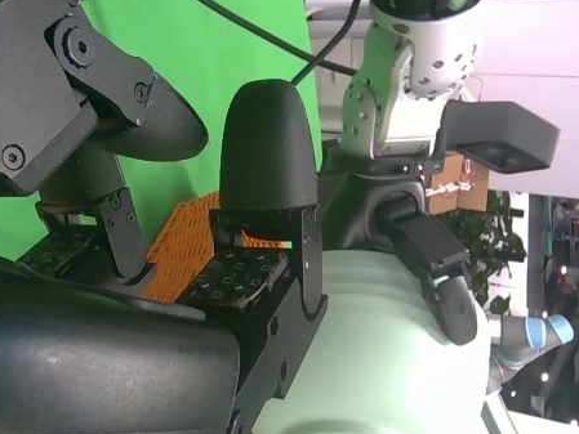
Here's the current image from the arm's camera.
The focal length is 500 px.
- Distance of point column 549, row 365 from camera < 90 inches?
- No
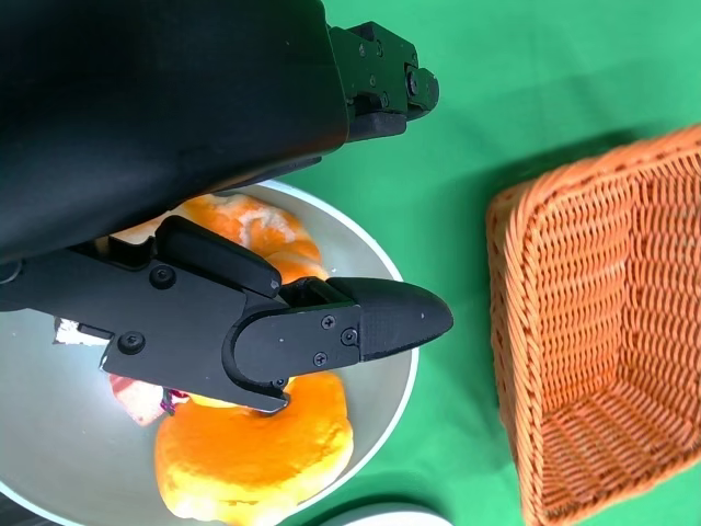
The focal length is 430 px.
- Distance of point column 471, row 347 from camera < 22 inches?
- Yes
